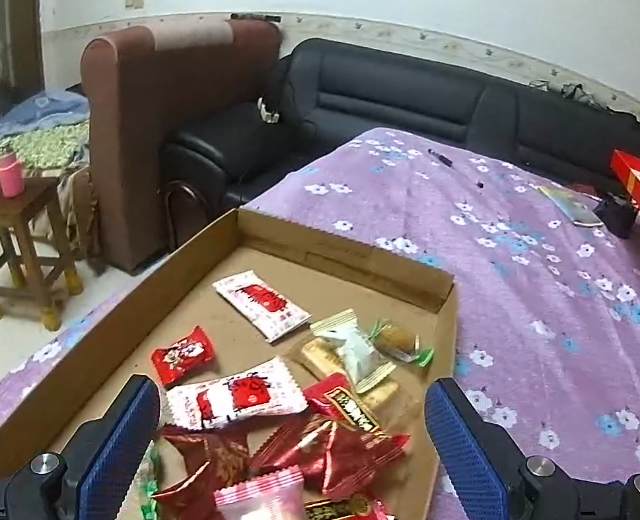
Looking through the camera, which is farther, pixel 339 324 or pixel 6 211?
pixel 6 211

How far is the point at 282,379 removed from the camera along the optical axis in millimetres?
236

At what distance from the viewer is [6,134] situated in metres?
1.622

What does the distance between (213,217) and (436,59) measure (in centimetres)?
117.4

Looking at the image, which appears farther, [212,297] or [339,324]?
[212,297]

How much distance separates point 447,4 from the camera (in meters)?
1.454

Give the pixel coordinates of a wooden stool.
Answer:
(13, 247)

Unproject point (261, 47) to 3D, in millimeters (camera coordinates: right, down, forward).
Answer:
(-244, -958, 1636)

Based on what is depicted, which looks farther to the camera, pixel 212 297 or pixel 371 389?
pixel 212 297

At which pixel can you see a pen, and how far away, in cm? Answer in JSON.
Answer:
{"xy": [442, 158], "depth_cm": 68.8}

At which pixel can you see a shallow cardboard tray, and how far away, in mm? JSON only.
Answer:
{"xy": [350, 253], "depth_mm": 345}

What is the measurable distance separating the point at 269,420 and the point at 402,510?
94 millimetres

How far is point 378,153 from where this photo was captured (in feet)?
2.132

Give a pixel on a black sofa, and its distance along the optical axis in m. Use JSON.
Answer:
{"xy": [429, 108], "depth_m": 1.481}

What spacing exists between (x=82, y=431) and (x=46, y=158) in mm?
1821

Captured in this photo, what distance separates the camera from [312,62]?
1.580 meters

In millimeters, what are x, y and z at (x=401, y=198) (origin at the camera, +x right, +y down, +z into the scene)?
(108, -81, 523)

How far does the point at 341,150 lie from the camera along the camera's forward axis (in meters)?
0.631

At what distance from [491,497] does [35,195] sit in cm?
137.1

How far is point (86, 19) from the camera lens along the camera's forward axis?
6.926 ft

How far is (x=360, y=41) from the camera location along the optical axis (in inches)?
65.82
